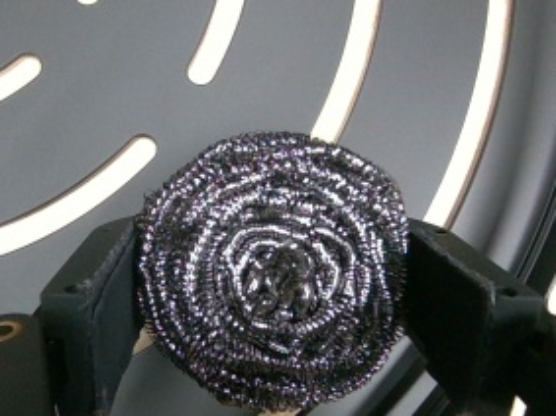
Operator: How far should the jaws open to grab the round steel-wool scourer in mm? Leave out the unit.
Robot: 51
Operator: please estimate depth for the round steel-wool scourer
Give it in mm. Leave out the unit.
Robot: 79
